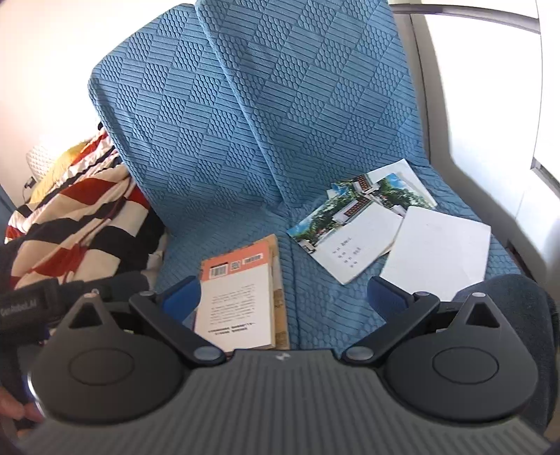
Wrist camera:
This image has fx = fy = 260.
Operator: Identify the one closer to the camera: pixel [355, 182] or pixel [460, 71].
Robot: Pixel [460, 71], I think.
Operator: what is distance of pixel [239, 258] to the camera
Robot: The camera is 49.2 cm from pixel [239, 258].
Operator: Quick one: depth of pixel [133, 202]?
Robot: I'd say 64.3 cm.
Operator: Pixel [393, 352] is it farther from camera than pixel [449, 100]?
Robot: nope
Operator: Is pixel [203, 239] out past 50 cm from the camera?
Robot: yep
